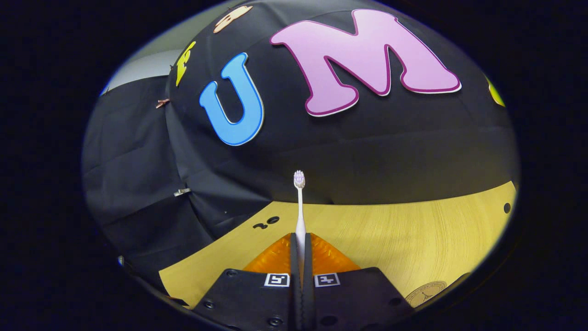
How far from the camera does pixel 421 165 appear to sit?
0.813 ft

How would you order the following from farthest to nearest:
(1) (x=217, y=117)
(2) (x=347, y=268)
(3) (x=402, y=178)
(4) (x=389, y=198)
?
(1) (x=217, y=117), (4) (x=389, y=198), (3) (x=402, y=178), (2) (x=347, y=268)

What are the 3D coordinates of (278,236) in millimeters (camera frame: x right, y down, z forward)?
(-56, 256, 452)

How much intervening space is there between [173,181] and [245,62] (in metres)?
0.809

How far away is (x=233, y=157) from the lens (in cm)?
54.4

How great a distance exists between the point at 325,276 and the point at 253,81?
0.441 metres

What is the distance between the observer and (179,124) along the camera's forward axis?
2.123ft

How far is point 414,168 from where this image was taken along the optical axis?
0.263m

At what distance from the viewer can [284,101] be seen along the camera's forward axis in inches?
12.61

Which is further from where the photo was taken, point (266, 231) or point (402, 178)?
point (266, 231)

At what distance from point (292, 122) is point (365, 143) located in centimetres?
18.1

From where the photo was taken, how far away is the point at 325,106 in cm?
28.4

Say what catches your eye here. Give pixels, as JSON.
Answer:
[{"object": "toothbrush", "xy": [299, 207]}]

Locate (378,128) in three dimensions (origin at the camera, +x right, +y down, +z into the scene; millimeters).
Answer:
(173, -96, 262)

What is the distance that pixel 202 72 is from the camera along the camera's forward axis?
13.74 inches

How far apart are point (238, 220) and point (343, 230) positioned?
0.582m

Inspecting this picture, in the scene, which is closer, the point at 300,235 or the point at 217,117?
the point at 300,235

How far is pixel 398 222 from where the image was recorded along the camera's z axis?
0.914 ft
